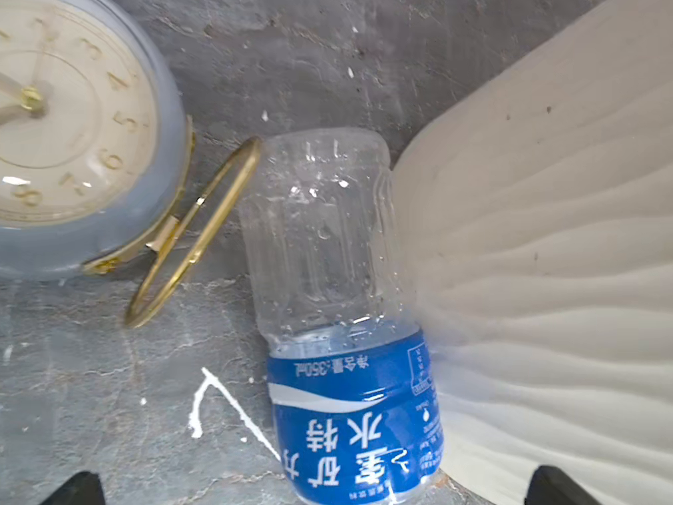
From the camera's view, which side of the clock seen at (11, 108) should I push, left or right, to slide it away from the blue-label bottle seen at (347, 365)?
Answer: right
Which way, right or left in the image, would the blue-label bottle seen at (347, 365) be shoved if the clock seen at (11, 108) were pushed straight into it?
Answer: right
